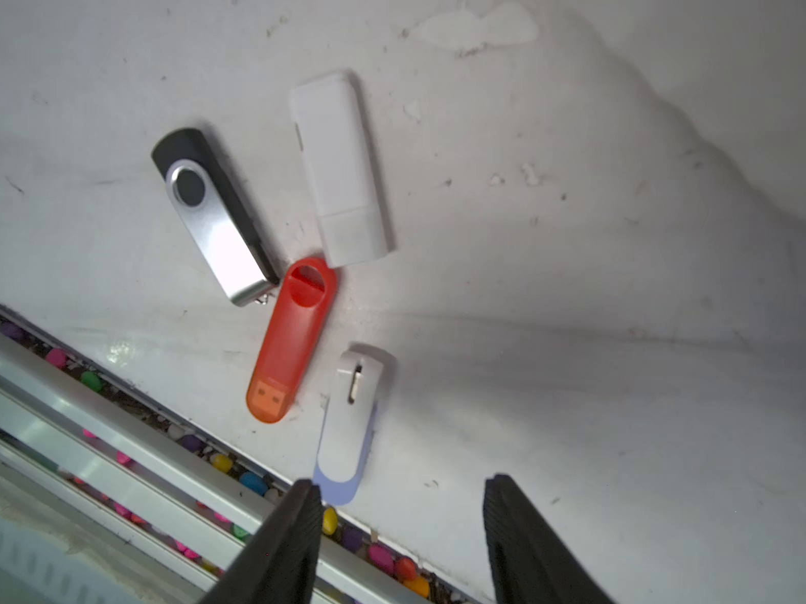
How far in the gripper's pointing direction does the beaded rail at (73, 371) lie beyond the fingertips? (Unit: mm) Approximately 78 mm.
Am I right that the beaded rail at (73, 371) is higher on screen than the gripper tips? Yes.
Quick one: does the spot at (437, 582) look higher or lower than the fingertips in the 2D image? Lower.
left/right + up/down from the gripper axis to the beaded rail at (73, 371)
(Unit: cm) 16.9 cm left / 2.1 cm down.
